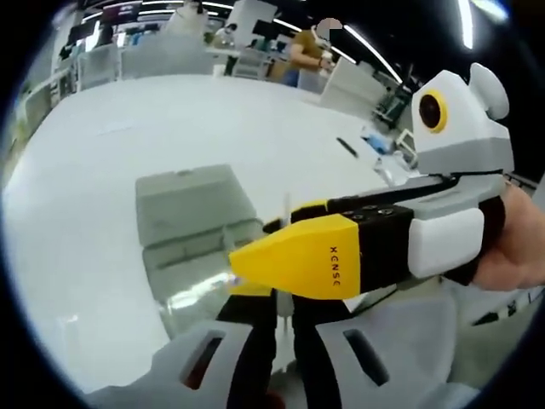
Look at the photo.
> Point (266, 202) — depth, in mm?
Depth: 332 mm.
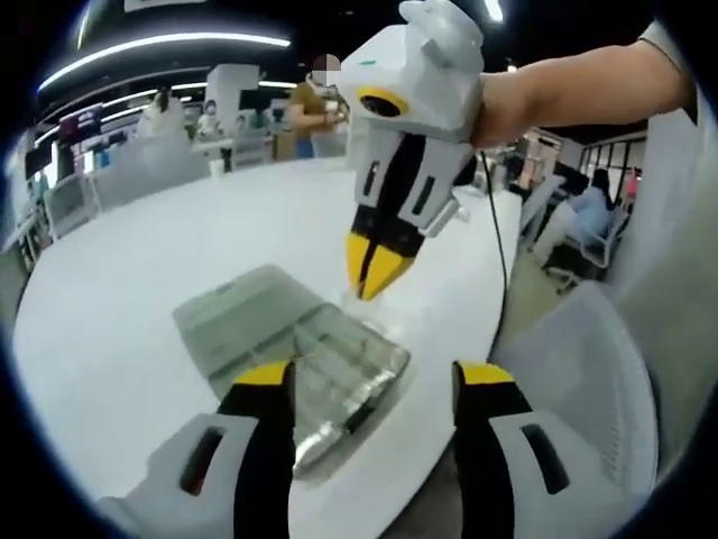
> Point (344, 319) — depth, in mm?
Depth: 255 mm.
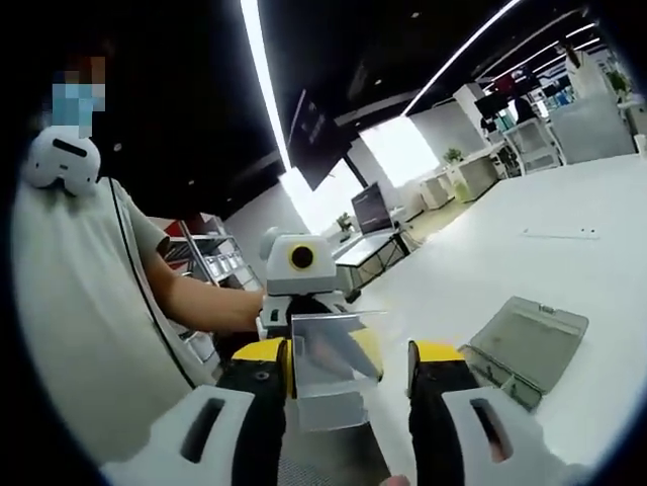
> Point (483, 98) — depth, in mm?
Depth: 2325 mm.
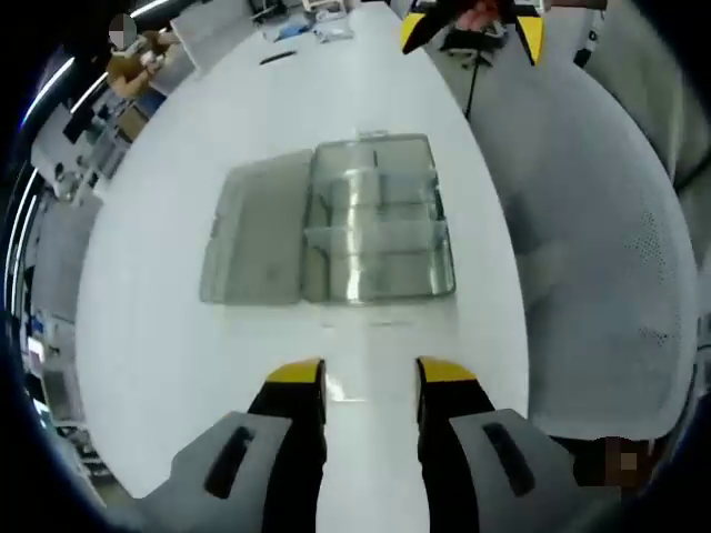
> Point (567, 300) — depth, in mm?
Depth: 167 mm.
